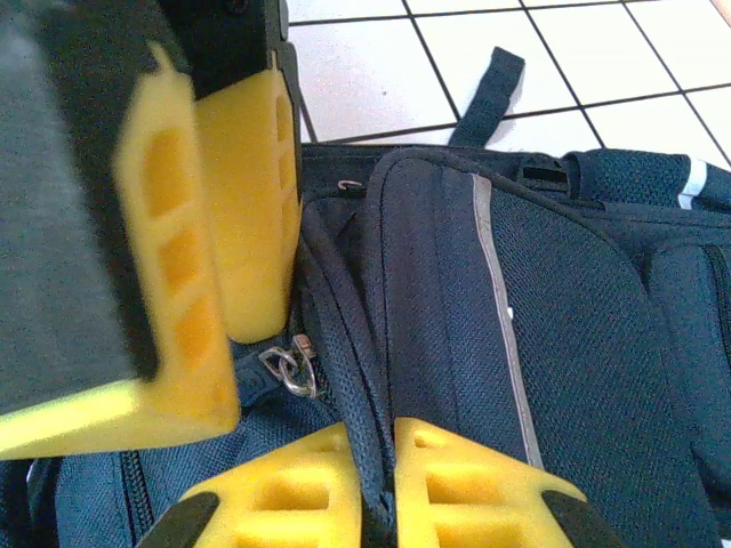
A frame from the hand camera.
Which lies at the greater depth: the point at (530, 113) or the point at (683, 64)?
The point at (683, 64) is more distant.
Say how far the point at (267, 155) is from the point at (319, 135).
About 19.0 cm apart.
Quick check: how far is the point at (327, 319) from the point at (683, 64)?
They're about 42.6 cm apart.
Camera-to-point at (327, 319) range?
Approximately 9.7 cm.
